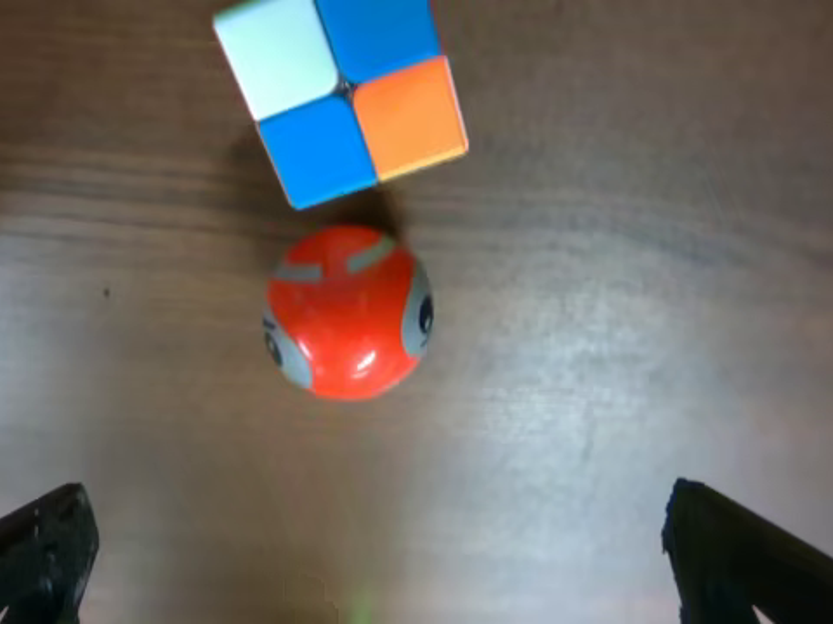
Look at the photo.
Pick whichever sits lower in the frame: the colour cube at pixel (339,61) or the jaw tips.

The jaw tips

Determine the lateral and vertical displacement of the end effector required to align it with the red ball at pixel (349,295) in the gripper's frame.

0.5 centimeters to the left; 0.5 centimeters up

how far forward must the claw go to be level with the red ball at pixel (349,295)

Around 8.4 centimeters

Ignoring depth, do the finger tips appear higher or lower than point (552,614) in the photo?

Higher

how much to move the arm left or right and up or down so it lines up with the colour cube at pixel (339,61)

0.7 centimeters to the left; 6.9 centimeters up

